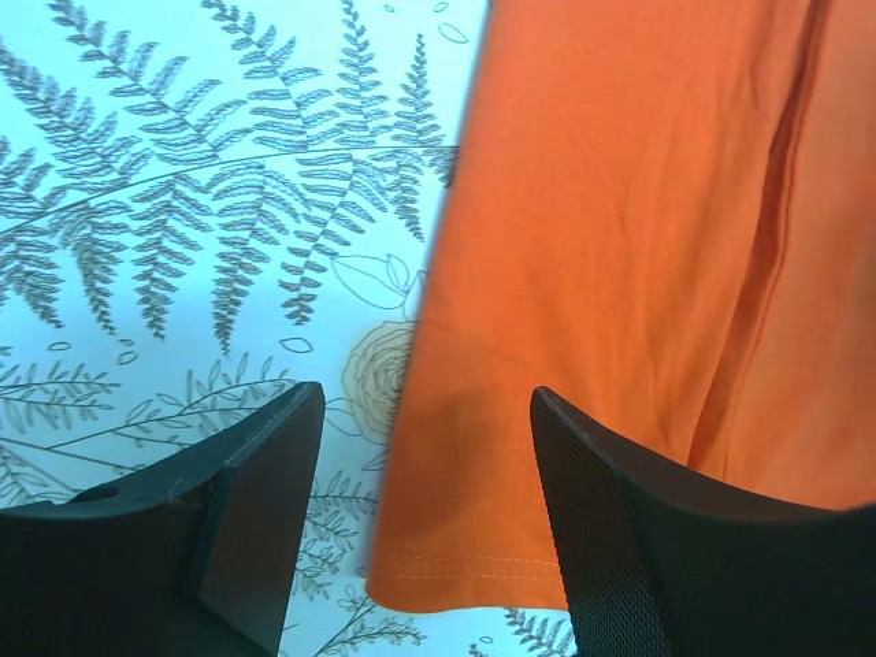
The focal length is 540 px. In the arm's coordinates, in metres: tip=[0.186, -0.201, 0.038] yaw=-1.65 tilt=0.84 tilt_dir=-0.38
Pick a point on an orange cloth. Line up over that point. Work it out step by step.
Orange cloth: pixel (654, 252)
Where the gripper would land: (402, 385)
Offset right in the picture ≈ 0.092 m
Offset up in the picture ≈ 0.043 m
Picture right, in the arm's axes = (cos(yaw), sin(yaw)) = (cos(-1.65), sin(-1.65)) = (-0.079, -0.997)
Picture up, in the arm's axes = (-sin(yaw), cos(yaw)) = (0.997, -0.079)
Move = offset right × picture right + offset up × picture up = 0.092 × (-0.079, -0.997) + 0.043 × (0.997, -0.079) = (0.036, -0.095) m
New position = tip + move = (0.186, -0.201) + (0.036, -0.095) = (0.222, -0.296) m
Length of the move = √(0.036² + (-0.095)²) = 0.102 m
Lined up already (within 0.02 m)? 0.102 ≥ 0.02, so no
